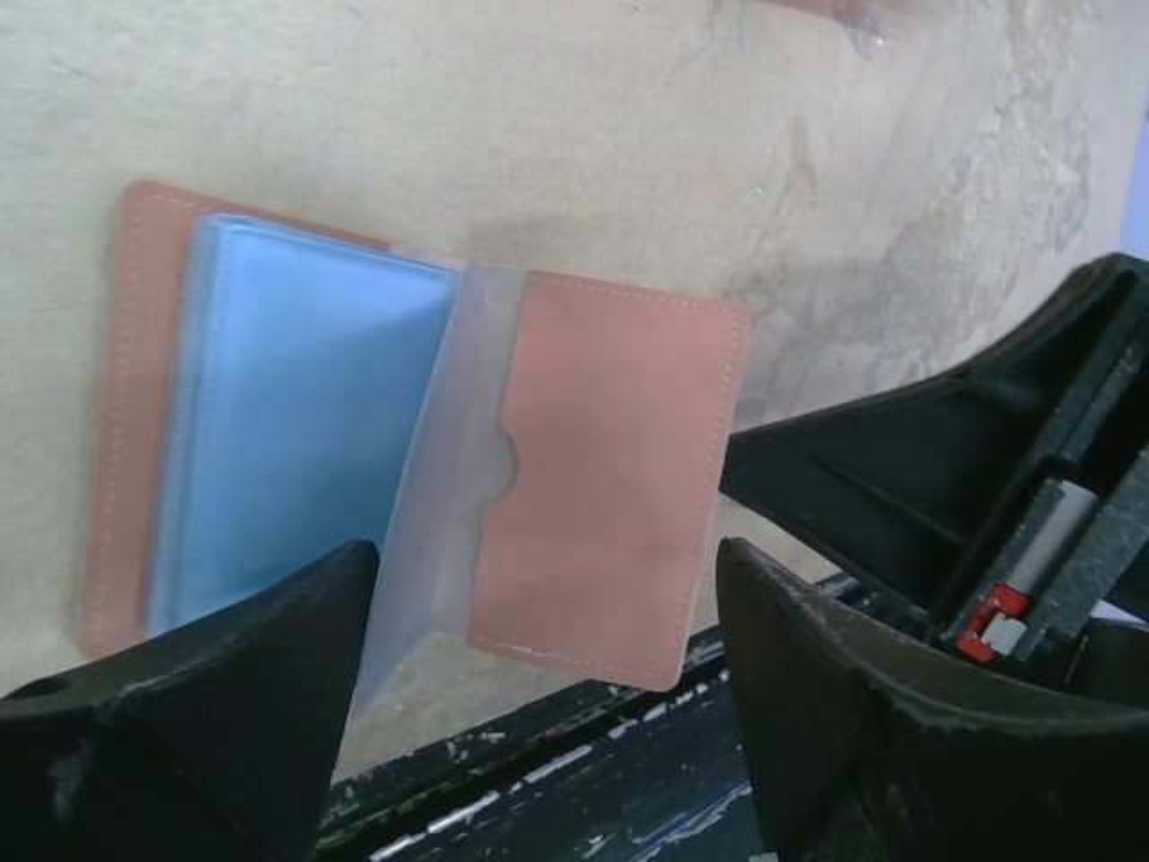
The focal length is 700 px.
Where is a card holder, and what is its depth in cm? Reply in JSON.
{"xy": [313, 333], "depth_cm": 15.9}
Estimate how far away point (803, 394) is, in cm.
30.3
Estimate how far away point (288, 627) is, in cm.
10.0
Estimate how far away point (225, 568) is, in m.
0.158
